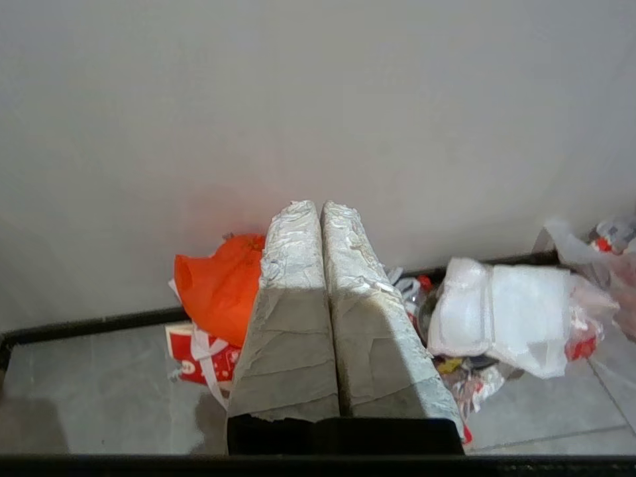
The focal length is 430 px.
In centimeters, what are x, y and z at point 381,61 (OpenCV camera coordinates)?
(8.3, -23.6, 58.2)

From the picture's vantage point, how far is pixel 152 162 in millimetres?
628

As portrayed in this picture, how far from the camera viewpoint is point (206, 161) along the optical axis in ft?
2.117

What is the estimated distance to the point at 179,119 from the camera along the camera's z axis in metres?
0.584

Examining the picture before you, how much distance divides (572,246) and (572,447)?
1.256 ft

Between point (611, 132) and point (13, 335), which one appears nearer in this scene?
point (611, 132)

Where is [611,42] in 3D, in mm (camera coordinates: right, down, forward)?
(406, -274, 634)

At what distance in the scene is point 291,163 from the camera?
2.240 feet

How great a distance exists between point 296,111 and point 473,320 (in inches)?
19.70

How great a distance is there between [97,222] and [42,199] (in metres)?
0.089

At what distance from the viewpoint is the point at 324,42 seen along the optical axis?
1.794 ft

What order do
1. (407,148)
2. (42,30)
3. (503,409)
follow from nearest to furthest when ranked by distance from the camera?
(42,30) → (407,148) → (503,409)

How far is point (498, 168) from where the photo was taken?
78.3 cm

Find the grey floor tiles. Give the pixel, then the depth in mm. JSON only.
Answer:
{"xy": [95, 391], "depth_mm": 831}

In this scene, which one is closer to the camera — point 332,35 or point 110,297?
point 332,35

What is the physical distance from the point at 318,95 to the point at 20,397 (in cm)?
82.6

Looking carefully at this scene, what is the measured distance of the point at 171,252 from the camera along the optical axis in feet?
2.579

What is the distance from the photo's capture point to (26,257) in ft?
2.368
